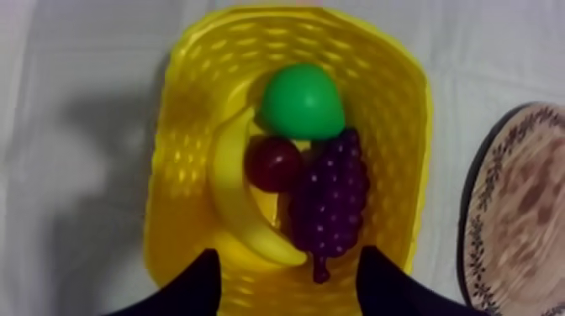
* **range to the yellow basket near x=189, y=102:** 0.254 metres
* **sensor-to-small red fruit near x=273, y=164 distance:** 0.293 metres
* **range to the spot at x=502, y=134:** 0.316 metres
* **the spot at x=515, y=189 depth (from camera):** 0.318 metres
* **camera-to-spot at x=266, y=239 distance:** 0.284 metres
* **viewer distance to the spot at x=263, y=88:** 0.311 metres
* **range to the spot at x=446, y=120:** 0.325 metres
